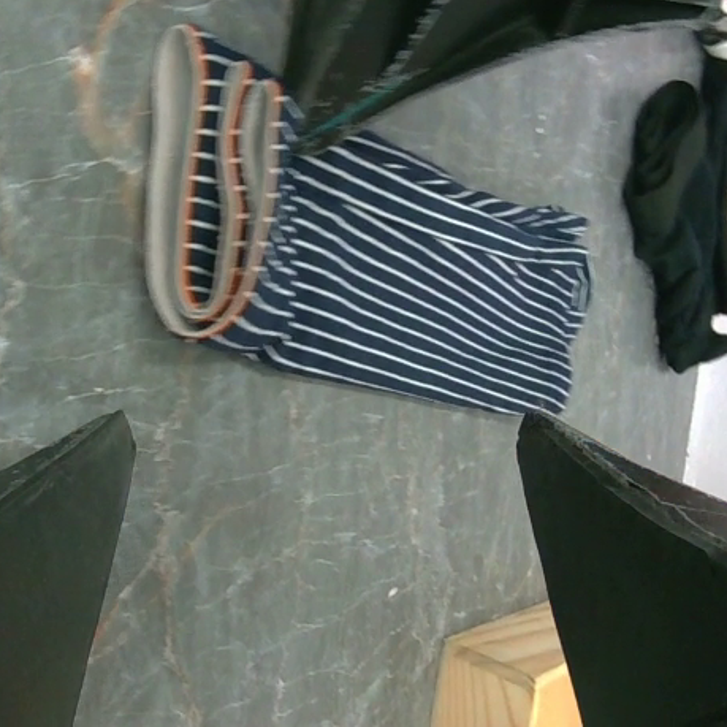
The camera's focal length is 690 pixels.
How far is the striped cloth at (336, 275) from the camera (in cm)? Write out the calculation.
Actual span ~ 9.0 cm
Opposite edges: (289, 372), (399, 148)
Span in the image = sqrt((399 - 289)**2 + (372 - 148)**2) = 250 px
Depth = focal length * actual span / span in the image = 690 * 9.0 / 250 = 24.8 cm
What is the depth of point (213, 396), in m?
0.211
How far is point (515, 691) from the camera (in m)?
0.305
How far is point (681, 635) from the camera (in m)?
0.081
